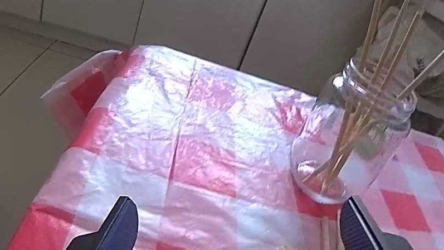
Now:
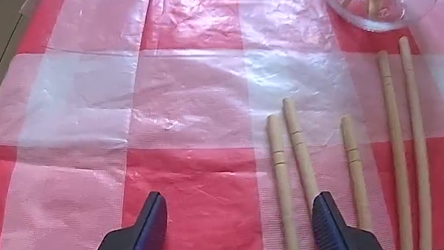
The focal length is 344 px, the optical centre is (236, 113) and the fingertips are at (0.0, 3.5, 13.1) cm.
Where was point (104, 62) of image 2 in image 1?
[143, 179]
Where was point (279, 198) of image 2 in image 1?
out of view
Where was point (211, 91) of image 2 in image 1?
[213, 219]
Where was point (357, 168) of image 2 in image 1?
out of view
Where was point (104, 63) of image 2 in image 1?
[143, 180]
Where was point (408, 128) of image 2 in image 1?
out of view
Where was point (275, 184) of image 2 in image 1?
out of view
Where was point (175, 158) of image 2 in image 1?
out of view
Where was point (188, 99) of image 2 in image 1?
[198, 220]
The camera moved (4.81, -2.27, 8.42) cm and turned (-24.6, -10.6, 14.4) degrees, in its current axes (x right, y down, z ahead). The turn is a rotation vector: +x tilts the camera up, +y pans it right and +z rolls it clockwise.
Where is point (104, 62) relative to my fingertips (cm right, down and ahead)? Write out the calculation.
Match in image 1: (143, 179)
Lens distortion: small
With the camera's turn undone = (143, 179) rotated by (24.6, 10.6, -14.4) degrees = (209, 43)
Parallax in x = 209 - 104 = 105 px
Pixels from centre = 209 - 236 = -27 px
Depth = (focal length * move right - pixels from centre * move ahead) / parallax = (344 * 4.81 - (-27) * 8.42) / 105 = (1654.64 - (-227.34)) / 105 = 1881.98 / 105 = 17.9 cm
Right of the camera ~ -7.3 cm
Down from the camera ~ -2.8 cm
From the fingertips = (right, down, depth) - fingertips = (-7.3, -2.8, 17.9) - (0.0, 3.5, 13.1) = (-7.3, -6.3, 4.8) cm
Would the fingertips close on that exact spot? no
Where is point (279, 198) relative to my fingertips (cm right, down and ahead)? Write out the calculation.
Match in image 1: out of view, so can't triangulate
Depth ~ 13.7 cm
Right of the camera = (x - centre x) * depth / focal length = (279 - 236) * 13.7 / 344 = 1.7 cm
Down from the camera = (y - centre y) * depth / focal length = (198 - 113) * 13.7 / 344 = 3.4 cm
From the fingertips = (right, down, depth) - fingertips = (1.7, 3.4, 13.7) - (0.0, 3.5, 13.1) = (1.7, -0.1, 0.6) cm
Would the fingertips close on that exact spot? maybe
